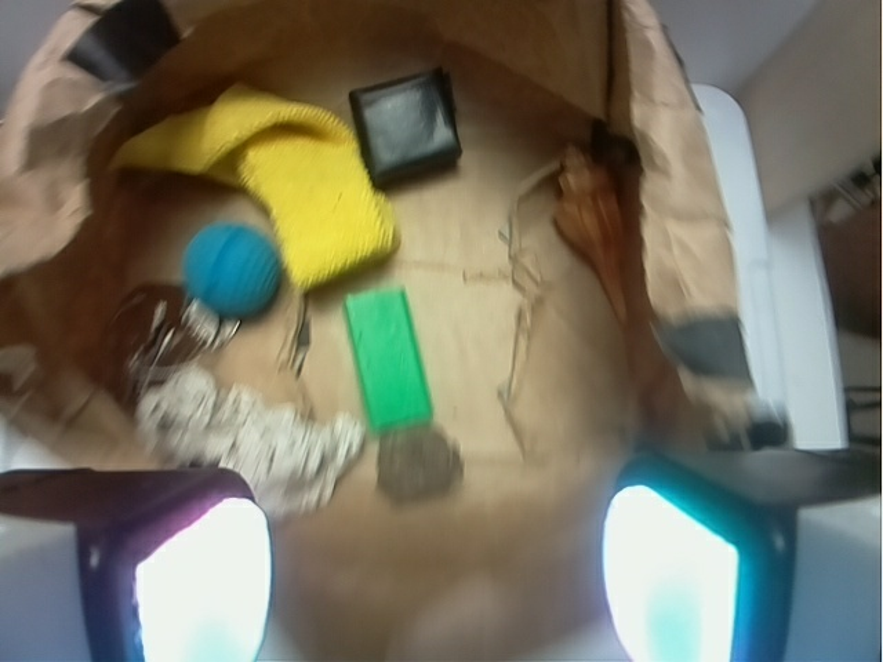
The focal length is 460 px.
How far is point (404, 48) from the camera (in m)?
0.21
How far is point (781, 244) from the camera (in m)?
0.23
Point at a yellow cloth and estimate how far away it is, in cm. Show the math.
Location: (290, 152)
Edges: (183, 114), (392, 251)
Size in pixels = √((392 - 183)² + (251 - 114)²) = 250 px
Physical size ≈ 11.1 cm
Depth = focal length × physical size / size in pixels = 460 × 11.1 / 250 = 20.4 cm
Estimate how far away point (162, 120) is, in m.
0.20
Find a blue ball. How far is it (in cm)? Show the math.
Location: (231, 262)
Edges: (192, 241), (274, 297)
Size in pixels = √((274 - 192)² + (297 - 241)²) = 99 px
Physical size ≈ 4.0 cm
Depth = focal length × physical size / size in pixels = 460 × 4.0 / 99 = 18.6 cm
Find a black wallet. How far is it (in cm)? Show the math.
Location: (406, 127)
Edges: (358, 140), (453, 116)
Size in pixels = √((453 - 358)² + (140 - 116)²) = 98 px
Physical size ≈ 4.6 cm
Depth = focal length × physical size / size in pixels = 460 × 4.6 / 98 = 21.6 cm
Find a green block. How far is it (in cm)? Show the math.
Location: (378, 313)
Edges: (373, 292), (402, 425)
Size in pixels = √((402 - 373)² + (425 - 292)²) = 136 px
Physical size ≈ 6.1 cm
Depth = focal length × physical size / size in pixels = 460 × 6.1 / 136 = 20.6 cm
